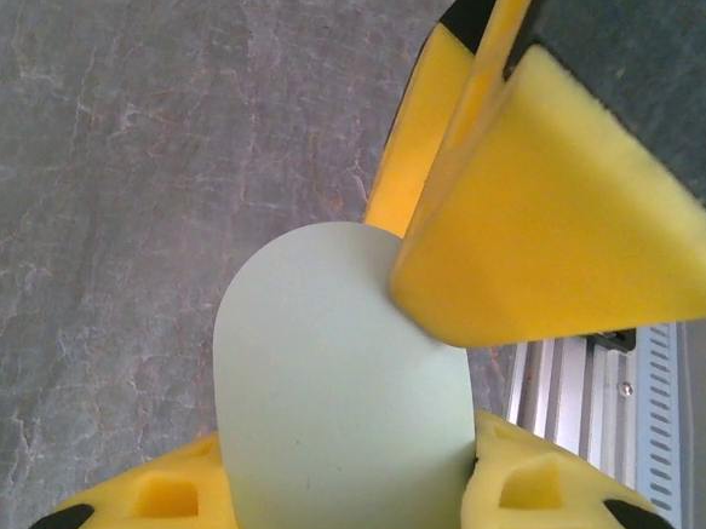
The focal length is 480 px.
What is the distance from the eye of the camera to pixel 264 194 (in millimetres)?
351

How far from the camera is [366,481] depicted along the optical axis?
0.072 m

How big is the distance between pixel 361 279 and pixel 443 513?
0.127 ft

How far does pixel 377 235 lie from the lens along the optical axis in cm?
7.7

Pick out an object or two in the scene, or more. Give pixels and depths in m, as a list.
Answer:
- case [334, 390]: 0.073 m

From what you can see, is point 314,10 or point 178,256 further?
point 314,10

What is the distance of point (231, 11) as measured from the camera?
16.21 inches

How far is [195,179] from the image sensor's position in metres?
0.338

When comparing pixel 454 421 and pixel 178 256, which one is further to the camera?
pixel 178 256

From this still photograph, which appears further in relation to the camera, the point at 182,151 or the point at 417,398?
the point at 182,151

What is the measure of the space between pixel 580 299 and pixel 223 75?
384 millimetres

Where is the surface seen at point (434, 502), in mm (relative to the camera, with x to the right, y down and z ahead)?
(13, 37, 74)

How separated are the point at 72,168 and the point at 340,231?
306 millimetres

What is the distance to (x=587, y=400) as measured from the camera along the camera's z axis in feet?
1.219

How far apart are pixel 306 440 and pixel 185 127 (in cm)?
33.0

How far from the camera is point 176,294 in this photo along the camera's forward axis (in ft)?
0.990

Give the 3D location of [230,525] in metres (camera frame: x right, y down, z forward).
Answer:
(-0.016, 0.035, 0.062)

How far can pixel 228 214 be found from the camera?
0.335 metres
